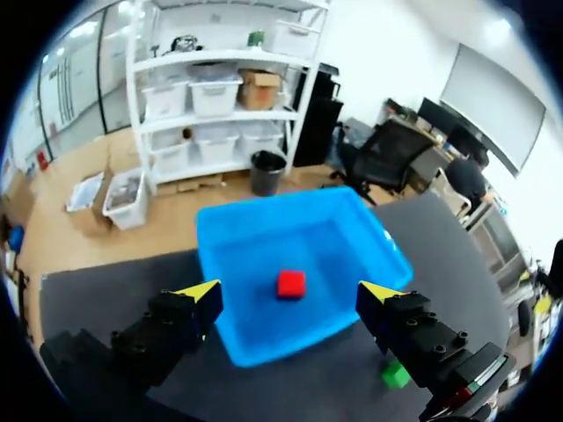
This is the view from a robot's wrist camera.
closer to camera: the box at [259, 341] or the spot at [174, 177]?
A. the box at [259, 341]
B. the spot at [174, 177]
A
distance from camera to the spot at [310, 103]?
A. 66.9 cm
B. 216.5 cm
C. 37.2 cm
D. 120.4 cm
D
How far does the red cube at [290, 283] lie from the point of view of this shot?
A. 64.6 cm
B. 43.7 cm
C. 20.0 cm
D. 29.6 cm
C
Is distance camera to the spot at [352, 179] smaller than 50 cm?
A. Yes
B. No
B
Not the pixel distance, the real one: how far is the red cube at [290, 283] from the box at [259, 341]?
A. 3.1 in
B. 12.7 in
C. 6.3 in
A
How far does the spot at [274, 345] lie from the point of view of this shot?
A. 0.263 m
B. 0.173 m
B
